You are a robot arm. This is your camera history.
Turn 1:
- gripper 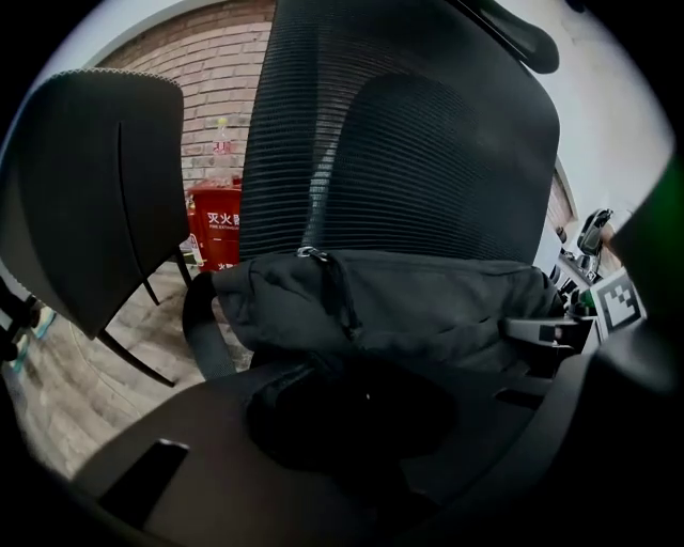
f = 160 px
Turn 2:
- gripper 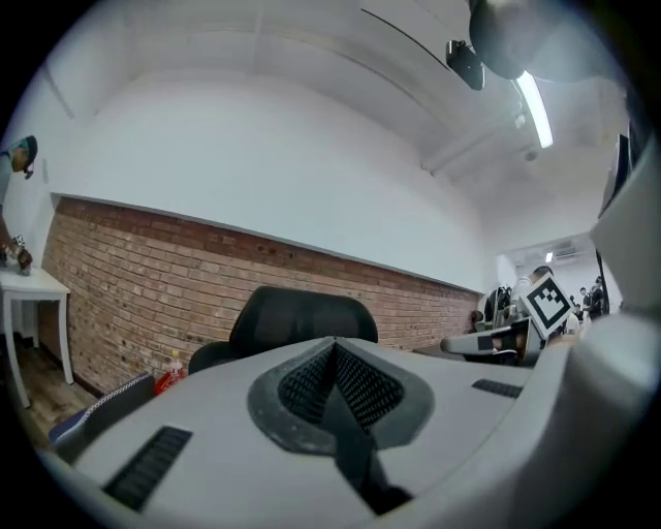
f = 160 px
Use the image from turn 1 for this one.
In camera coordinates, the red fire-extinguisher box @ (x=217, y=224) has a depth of 53 cm.
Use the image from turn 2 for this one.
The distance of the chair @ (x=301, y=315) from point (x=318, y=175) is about 91 cm.
